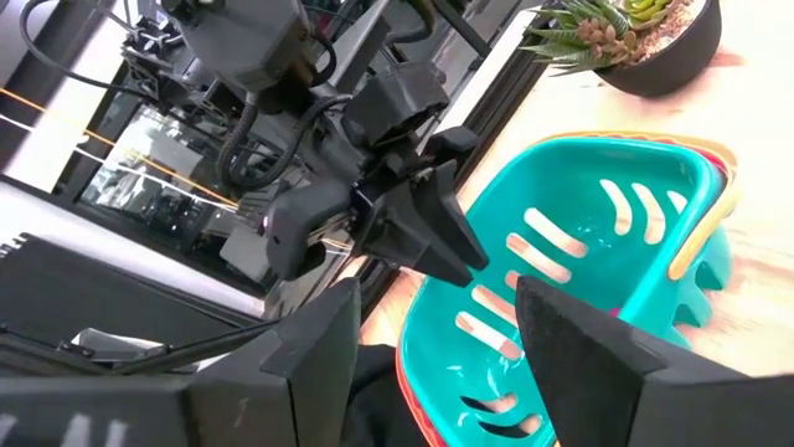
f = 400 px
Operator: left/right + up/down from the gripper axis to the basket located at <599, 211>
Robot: 0.149 m right, 0.051 m down
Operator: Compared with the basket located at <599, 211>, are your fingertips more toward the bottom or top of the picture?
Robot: bottom
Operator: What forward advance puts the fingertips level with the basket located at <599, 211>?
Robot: 0.219 m
